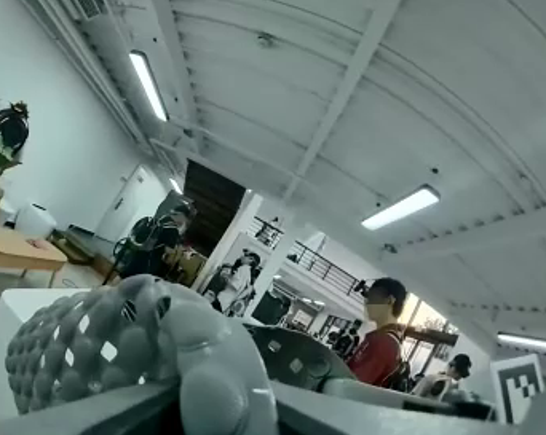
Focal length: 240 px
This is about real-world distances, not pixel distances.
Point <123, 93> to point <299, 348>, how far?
4.23 m
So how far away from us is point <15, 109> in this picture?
1.04 m
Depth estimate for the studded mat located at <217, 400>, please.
0.06 m
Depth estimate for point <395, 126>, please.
1.97 m
